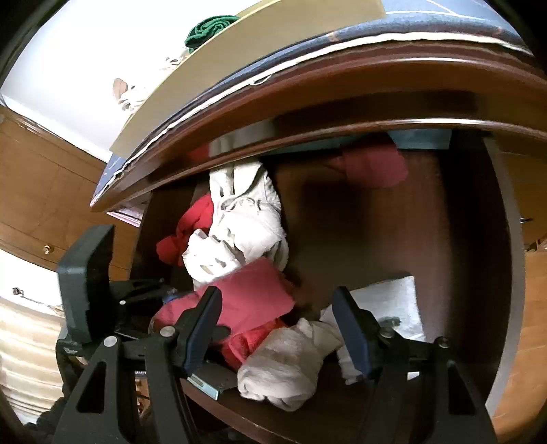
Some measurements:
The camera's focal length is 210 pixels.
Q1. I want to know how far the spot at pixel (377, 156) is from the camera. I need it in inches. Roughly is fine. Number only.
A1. 7

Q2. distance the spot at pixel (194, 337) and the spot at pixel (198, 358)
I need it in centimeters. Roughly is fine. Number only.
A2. 1

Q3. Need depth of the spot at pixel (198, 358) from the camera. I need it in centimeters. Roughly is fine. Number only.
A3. 8

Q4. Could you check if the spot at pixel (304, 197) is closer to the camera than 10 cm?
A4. No

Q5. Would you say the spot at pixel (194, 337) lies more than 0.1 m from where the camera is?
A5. No

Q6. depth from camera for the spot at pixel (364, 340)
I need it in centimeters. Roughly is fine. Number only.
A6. 7

